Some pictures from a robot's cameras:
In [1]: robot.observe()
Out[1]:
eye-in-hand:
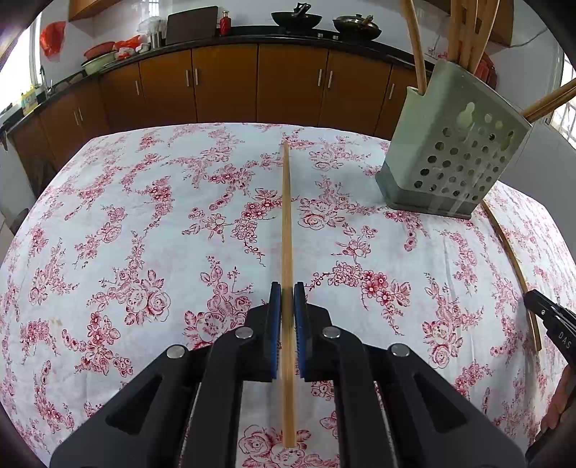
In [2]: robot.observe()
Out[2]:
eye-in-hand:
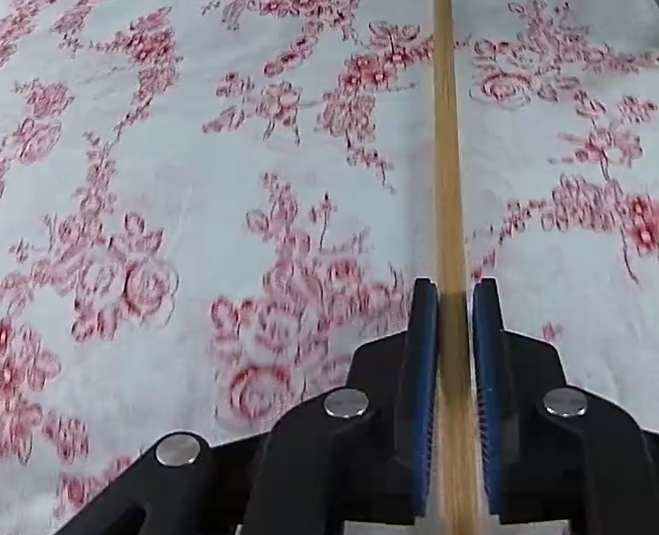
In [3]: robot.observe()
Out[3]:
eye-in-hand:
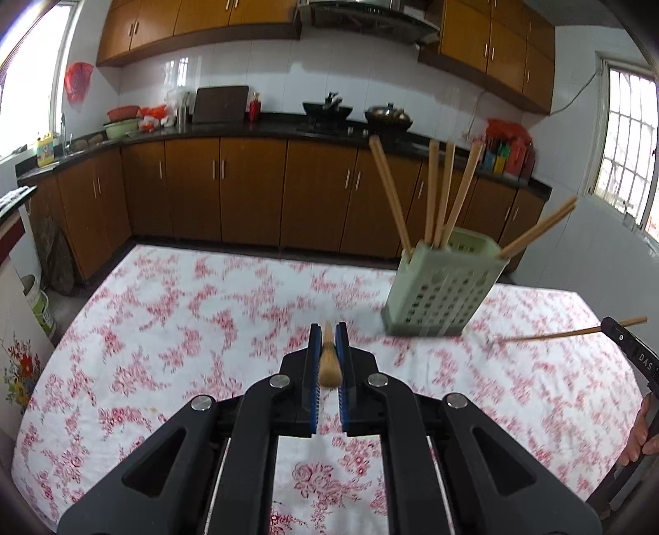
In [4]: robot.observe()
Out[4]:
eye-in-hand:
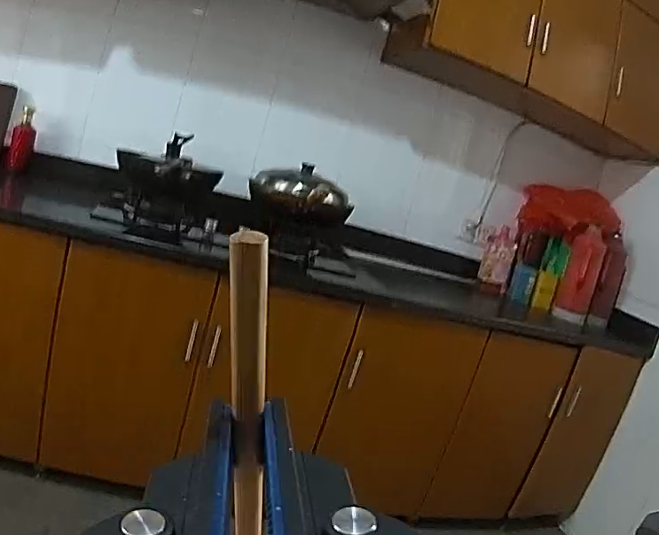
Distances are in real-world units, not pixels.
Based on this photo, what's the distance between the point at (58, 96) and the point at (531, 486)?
212.3 cm

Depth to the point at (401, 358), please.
149.5 cm

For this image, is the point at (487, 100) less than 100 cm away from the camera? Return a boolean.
False

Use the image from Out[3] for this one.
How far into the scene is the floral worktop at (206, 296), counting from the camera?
33.4 cm

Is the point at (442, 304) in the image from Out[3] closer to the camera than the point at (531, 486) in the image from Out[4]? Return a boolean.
True

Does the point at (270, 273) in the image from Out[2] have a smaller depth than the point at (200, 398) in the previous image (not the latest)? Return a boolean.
False

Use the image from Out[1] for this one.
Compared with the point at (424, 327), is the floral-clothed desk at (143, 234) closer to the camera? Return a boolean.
False

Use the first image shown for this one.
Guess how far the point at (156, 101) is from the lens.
104.3 cm

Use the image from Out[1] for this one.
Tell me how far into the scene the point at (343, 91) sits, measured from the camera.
106.5 cm

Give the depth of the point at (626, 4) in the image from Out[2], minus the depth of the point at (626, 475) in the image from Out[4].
-152.9 cm

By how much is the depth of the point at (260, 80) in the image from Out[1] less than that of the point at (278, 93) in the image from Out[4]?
78.6 cm

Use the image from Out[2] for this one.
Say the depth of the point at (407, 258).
14.1 cm

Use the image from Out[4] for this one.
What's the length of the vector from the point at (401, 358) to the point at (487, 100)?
109.9 cm

